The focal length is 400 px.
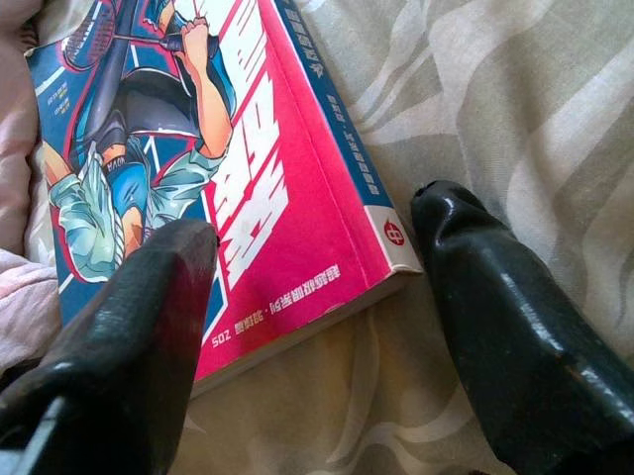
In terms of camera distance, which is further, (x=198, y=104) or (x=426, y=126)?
(x=198, y=104)

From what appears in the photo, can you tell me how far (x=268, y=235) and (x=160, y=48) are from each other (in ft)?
0.336

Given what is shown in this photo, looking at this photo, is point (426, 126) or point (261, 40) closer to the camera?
point (426, 126)

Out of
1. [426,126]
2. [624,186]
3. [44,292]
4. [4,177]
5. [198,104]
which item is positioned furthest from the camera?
[4,177]

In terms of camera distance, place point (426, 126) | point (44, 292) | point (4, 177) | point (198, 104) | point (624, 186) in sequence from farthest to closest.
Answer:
point (4, 177)
point (44, 292)
point (198, 104)
point (426, 126)
point (624, 186)

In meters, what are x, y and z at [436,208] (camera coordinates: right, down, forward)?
(0.026, -0.006, 0.086)

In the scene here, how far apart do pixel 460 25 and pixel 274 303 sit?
7.9 cm

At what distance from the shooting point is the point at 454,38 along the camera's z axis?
90mm

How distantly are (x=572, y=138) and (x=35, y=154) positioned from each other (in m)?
0.296

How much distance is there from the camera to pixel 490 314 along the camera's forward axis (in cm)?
6.8

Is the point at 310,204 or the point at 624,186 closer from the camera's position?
the point at 624,186

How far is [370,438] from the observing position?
3.83 inches

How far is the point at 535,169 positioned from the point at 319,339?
6.3 cm

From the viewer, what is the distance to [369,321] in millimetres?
97

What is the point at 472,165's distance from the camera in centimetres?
8.5

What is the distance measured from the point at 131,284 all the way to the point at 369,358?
0.058 m

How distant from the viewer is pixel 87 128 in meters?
0.187

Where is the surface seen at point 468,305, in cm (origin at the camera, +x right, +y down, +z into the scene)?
(2.9, 1.4, 7.6)

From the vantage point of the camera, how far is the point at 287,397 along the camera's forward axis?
10.8 centimetres

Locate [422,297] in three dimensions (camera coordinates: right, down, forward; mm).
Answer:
(25, 15, 91)

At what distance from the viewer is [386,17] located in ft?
0.337

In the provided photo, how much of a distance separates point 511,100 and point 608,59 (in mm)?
17

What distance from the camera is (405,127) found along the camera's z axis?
95 millimetres
